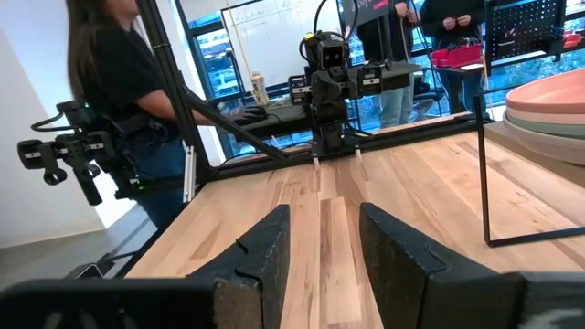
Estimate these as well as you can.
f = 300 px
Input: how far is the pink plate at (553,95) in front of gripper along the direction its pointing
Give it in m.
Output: 0.19 m.
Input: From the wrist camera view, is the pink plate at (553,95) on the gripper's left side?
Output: No.
